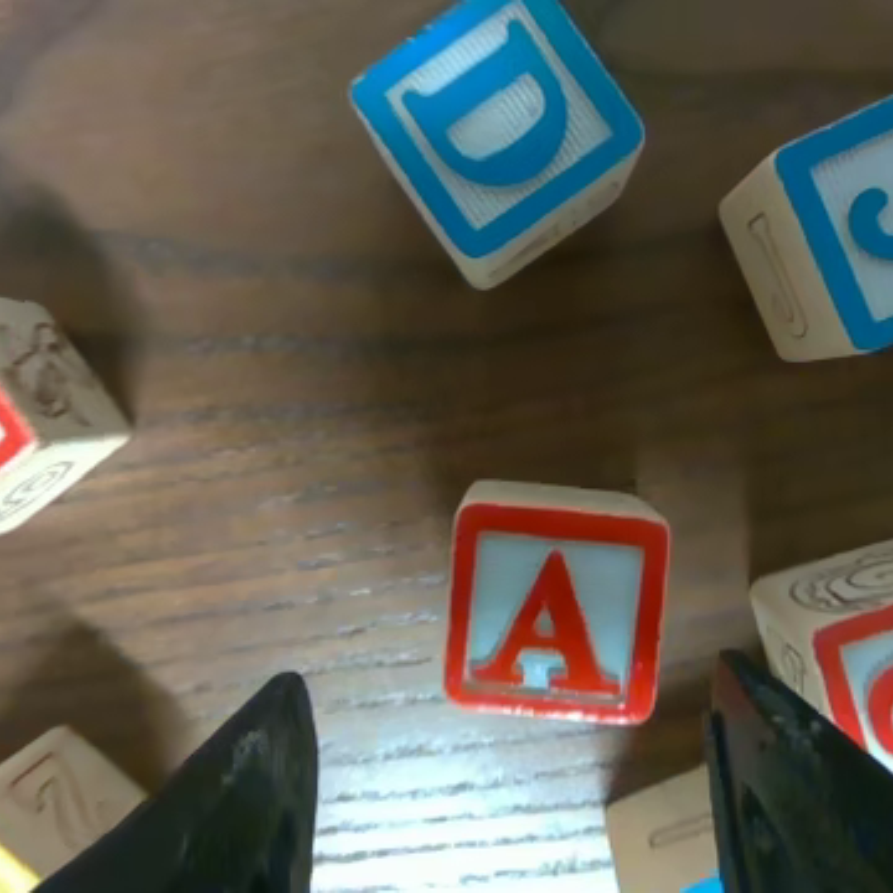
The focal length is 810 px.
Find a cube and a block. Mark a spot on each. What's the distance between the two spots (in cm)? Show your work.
Cube: at (884, 224), depth: about 10.6 cm
Block: at (497, 115), depth: about 10.8 cm
Gap in the image plane: about 5.3 cm
Depth gap = 10.8 - 10.6 = 0.2 cm
Distance = sqrt(gap in the image plane^2 + depth gap^2) = sqrt(5.3^2 + 0.2^2) = 5.3 cm
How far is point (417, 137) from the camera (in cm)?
10.8
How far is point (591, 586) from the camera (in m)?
0.110
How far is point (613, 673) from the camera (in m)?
0.111
